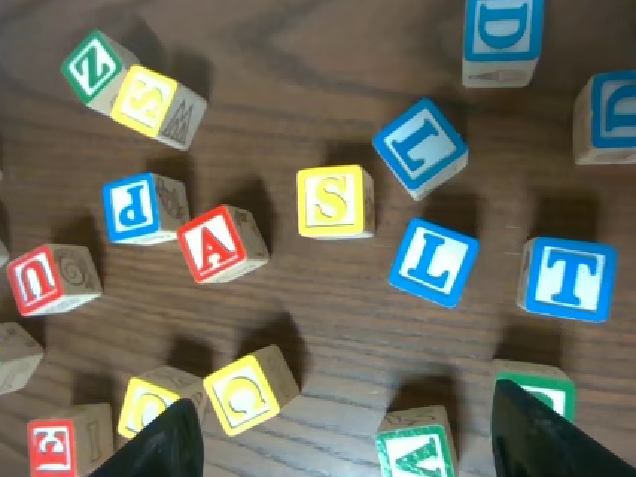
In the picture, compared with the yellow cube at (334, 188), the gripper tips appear lower.
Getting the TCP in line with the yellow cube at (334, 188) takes 0.0 centimeters right and 0.9 centimeters up.
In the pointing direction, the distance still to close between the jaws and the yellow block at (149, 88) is 17.9 centimeters.
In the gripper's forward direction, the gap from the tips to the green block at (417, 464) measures 7.5 centimeters.
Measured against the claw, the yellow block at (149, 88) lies left.
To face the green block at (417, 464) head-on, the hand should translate 3.5 centimeters right and 9.1 centimeters down.
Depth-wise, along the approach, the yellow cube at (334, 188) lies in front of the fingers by 13.5 centimeters.
